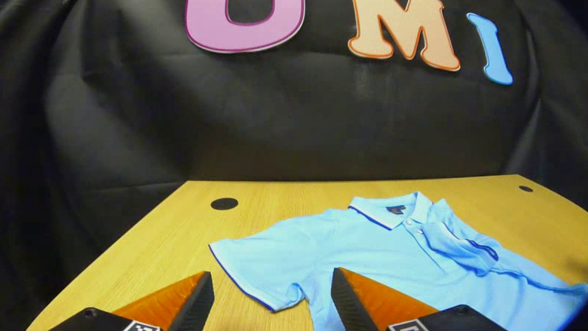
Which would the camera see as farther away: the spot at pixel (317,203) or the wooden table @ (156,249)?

The spot at pixel (317,203).

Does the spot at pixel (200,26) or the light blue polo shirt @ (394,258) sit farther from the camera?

The spot at pixel (200,26).

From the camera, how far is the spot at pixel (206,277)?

12.2 cm.

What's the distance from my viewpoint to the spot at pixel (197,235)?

32.1 cm.

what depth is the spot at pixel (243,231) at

34.3 cm.

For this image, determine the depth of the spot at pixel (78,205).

48.3 cm.

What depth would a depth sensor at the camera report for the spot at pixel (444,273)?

21.5 cm.

